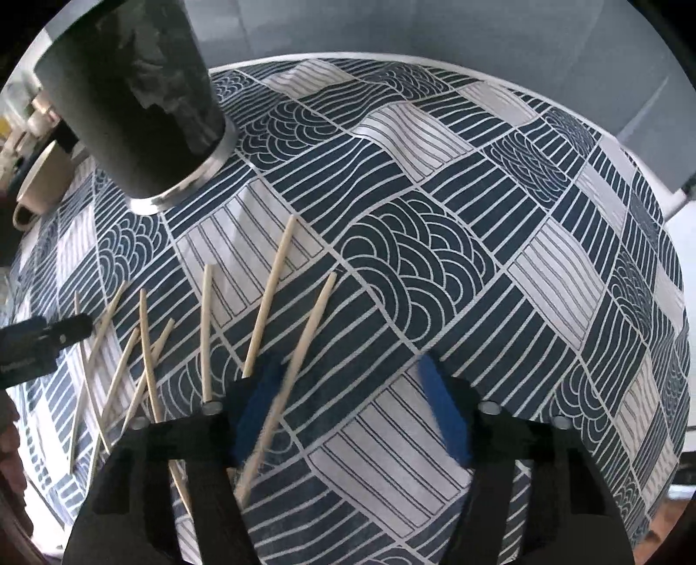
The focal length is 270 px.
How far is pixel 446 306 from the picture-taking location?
131 millimetres

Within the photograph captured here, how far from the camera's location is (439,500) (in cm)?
9.8

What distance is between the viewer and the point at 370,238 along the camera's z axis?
0.145m

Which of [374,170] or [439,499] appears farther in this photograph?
[374,170]

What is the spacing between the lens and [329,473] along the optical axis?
4.16 inches

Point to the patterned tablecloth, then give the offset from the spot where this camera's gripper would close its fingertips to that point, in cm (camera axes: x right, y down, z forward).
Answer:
(435, 270), offset (4.6, -4.7, 0.9)

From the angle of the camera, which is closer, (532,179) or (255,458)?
(255,458)

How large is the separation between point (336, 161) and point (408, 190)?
52 mm

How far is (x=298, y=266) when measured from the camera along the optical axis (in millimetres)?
141

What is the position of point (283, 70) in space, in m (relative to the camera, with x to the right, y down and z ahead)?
(-0.072, -0.249, 0.222)

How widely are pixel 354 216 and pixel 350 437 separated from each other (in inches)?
4.61

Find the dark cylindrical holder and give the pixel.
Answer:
[139,100]

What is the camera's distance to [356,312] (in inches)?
5.19

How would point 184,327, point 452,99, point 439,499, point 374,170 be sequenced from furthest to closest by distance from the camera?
point 452,99
point 374,170
point 184,327
point 439,499

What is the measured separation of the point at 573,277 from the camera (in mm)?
136

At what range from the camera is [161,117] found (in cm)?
10.5

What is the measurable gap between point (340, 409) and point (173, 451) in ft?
0.258

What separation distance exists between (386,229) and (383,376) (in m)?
0.079

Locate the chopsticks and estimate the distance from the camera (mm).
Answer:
(270, 296), 134 mm

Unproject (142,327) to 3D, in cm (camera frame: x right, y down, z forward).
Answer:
(-12.6, 2.4, 12.9)
